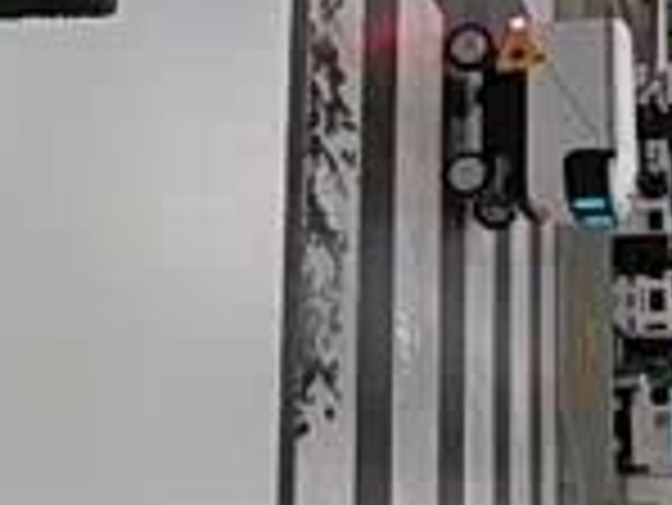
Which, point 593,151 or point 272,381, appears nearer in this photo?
point 272,381

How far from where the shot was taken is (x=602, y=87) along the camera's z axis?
3.627 metres

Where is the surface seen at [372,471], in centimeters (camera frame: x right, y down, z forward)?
(11.2, 64.8, 288.8)

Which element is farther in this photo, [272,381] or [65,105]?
[272,381]

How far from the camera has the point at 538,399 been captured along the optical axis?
550.8 centimetres

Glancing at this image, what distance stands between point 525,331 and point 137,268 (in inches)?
192.68

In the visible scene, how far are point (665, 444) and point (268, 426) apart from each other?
29.948ft

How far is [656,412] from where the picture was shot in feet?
28.658

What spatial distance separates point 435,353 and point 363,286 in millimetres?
759

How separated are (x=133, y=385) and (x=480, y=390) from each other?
151.75 inches

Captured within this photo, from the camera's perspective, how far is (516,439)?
491.4cm

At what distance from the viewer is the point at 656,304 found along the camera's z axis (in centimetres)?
876.3

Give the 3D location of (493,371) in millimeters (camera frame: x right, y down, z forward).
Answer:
(732, 551, 4446)

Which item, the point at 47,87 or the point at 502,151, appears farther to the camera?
the point at 502,151

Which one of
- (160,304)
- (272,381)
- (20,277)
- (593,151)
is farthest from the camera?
(593,151)

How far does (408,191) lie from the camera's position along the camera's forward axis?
11.010 feet

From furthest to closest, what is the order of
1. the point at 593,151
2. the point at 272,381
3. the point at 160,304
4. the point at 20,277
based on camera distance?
the point at 593,151
the point at 272,381
the point at 160,304
the point at 20,277

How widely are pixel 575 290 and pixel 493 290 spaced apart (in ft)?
8.285

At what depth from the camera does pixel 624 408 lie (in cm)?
874.3

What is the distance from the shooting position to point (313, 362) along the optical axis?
251.7 cm

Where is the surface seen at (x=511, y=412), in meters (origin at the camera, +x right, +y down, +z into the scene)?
(0.878, 0.797, 4.775)

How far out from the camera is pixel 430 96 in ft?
11.955

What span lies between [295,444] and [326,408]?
0.215 m
